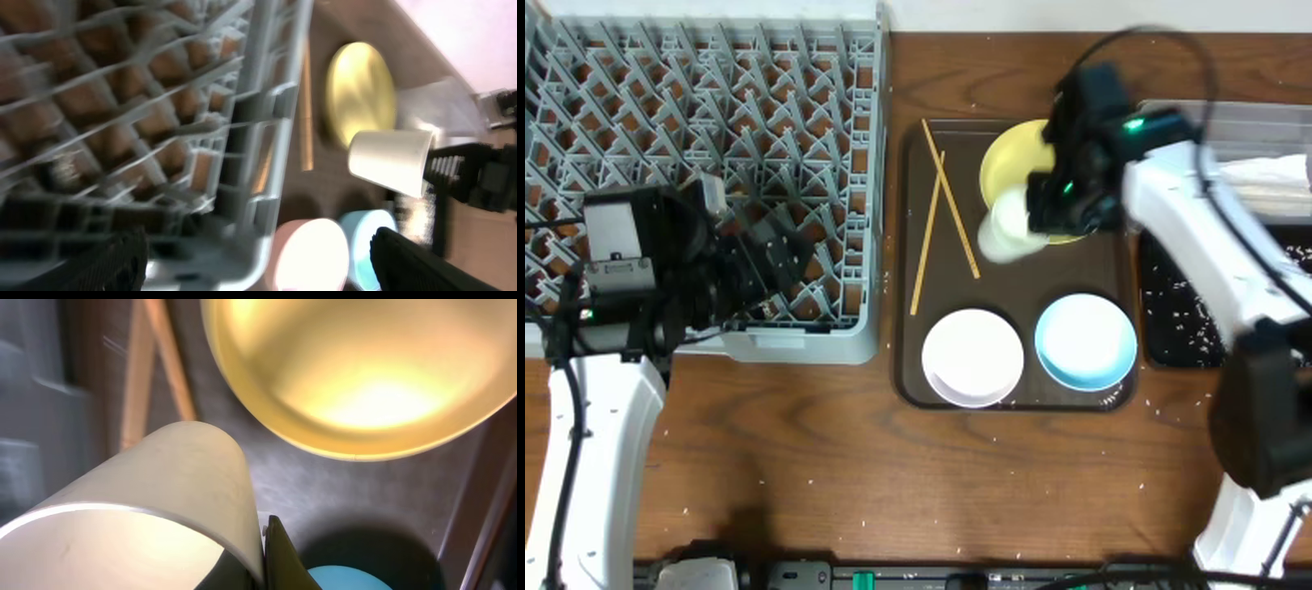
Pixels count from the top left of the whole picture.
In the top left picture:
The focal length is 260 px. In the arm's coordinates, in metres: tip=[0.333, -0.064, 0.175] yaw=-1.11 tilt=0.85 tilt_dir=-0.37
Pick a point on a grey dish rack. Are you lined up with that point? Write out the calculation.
Grey dish rack: pixel (161, 121)
Spot straight below the gripper: (133, 195)
Error right in the picture ≈ 0.021 m
Error up in the picture ≈ 0.065 m
Picture right, in the arm's axes = (cos(yaw), sin(yaw)) = (cos(-1.11), sin(-1.11)) = (0.445, -0.896)
Picture up, in the arm's axes = (-sin(yaw), cos(yaw)) = (0.896, 0.445)
Move = error right × picture right + error up × picture up = 0.021 × (0.445, -0.896) + 0.065 × (0.896, 0.445) = (0.068, 0.010) m
Target = tip + move = (0.333, -0.064) + (0.068, 0.010) = (0.401, -0.054) m
Distance to move = √(0.068² + 0.010²) = 0.069 m
Lined up (within 0.02 m)? 0.069 ≥ 0.02, so no
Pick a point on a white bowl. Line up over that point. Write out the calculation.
White bowl: pixel (310, 254)
Spot straight below the gripper: (133, 195)
Error right in the picture ≈ 0.193 m
Error up in the picture ≈ -0.081 m
Picture right, in the arm's axes = (cos(yaw), sin(yaw)) = (cos(-1.11), sin(-1.11)) = (0.445, -0.896)
Picture up, in the arm's axes = (-sin(yaw), cos(yaw)) = (0.896, 0.445)
Move = error right × picture right + error up × picture up = 0.193 × (0.445, -0.896) + (-0.081) × (0.896, 0.445) = (0.013, -0.209) m
Target = tip + move = (0.333, -0.064) + (0.013, -0.209) = (0.346, -0.273) m
Distance to move = √(0.013² + (-0.209)²) = 0.209 m
Lined up before the move (within 0.02 m)? 0.209 ≥ 0.02, so no
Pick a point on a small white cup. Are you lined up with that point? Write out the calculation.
Small white cup: pixel (389, 160)
Spot straight below the gripper: (133, 195)
Error right in the picture ≈ 0.222 m
Error up in the picture ≈ 0.033 m
Picture right, in the arm's axes = (cos(yaw), sin(yaw)) = (cos(-1.11), sin(-1.11)) = (0.445, -0.896)
Picture up, in the arm's axes = (-sin(yaw), cos(yaw)) = (0.896, 0.445)
Move = error right × picture right + error up × picture up = 0.222 × (0.445, -0.896) + 0.033 × (0.896, 0.445) = (0.128, -0.184) m
Target = tip + move = (0.333, -0.064) + (0.128, -0.184) = (0.461, -0.248) m
Distance to move = √(0.128² + (-0.184)²) = 0.224 m
Lined up (within 0.02 m)? 0.224 ≥ 0.02, so no
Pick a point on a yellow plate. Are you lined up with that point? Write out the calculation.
Yellow plate: pixel (361, 92)
Spot straight below the gripper: (133, 195)
Error right in the picture ≈ 0.355 m
Error up in the picture ≈ 0.152 m
Picture right, in the arm's axes = (cos(yaw), sin(yaw)) = (cos(-1.11), sin(-1.11)) = (0.445, -0.896)
Picture up, in the arm's axes = (-sin(yaw), cos(yaw)) = (0.896, 0.445)
Move = error right × picture right + error up × picture up = 0.355 × (0.445, -0.896) + 0.152 × (0.896, 0.445) = (0.294, -0.250) m
Target = tip + move = (0.333, -0.064) + (0.294, -0.250) = (0.627, -0.314) m
Distance to move = √(0.294² + (-0.250)²) = 0.386 m
Lined up (within 0.02 m)? 0.386 ≥ 0.02, so no
